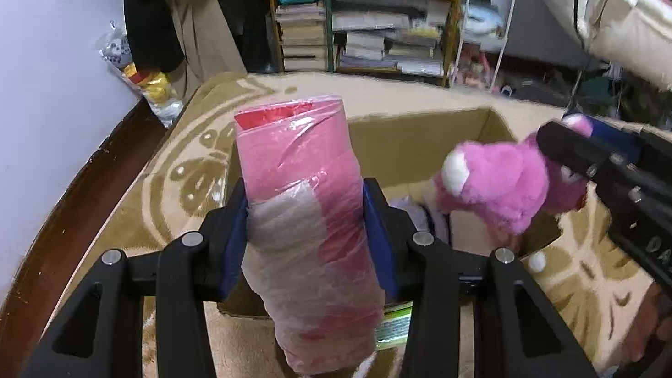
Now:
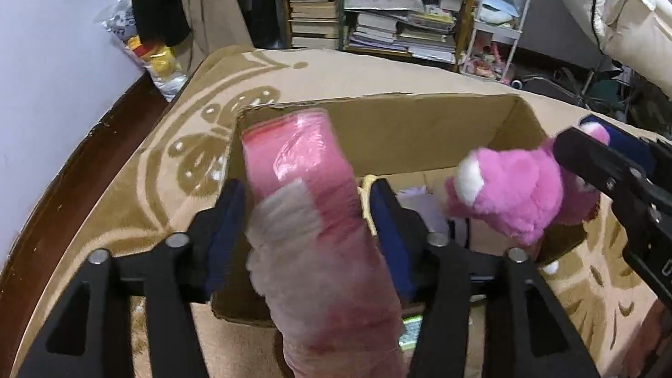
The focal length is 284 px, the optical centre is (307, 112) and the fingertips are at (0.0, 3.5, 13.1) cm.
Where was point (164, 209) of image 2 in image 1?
[169, 230]
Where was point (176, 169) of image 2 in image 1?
[179, 192]
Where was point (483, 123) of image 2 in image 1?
[464, 135]
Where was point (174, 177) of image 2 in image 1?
[177, 200]
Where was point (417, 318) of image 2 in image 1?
[404, 316]
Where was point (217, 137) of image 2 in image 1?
[216, 161]
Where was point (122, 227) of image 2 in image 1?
[130, 247]
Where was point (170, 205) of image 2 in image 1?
[174, 226]
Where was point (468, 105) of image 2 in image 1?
[448, 119]
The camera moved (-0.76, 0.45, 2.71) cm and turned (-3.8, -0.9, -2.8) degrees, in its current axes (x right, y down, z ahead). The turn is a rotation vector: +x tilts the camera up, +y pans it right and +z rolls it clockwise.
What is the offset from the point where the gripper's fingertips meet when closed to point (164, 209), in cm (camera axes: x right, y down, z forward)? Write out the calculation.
In image 1: (169, 230)
Lens distortion: too large to triangulate
Depth ≈ 27.6 cm
Right of the camera ≈ -16.1 cm
Down from the camera ≈ 10.9 cm
From the fingertips = (right, down, depth) - fingertips = (-16.1, 10.9, 27.6) - (0.0, 3.5, 13.1) = (-16.1, 7.4, 14.5) cm
Between the fingers? no
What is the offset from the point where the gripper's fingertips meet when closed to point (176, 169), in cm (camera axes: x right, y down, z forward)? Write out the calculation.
In image 1: (179, 192)
Lens distortion: too large to triangulate
Depth ≈ 31.8 cm
Right of the camera ≈ -16.1 cm
Down from the camera ≈ 7.0 cm
From the fingertips = (right, down, depth) - fingertips = (-16.1, 7.0, 31.8) - (0.0, 3.5, 13.1) = (-16.1, 3.5, 18.7) cm
Between the fingers? no
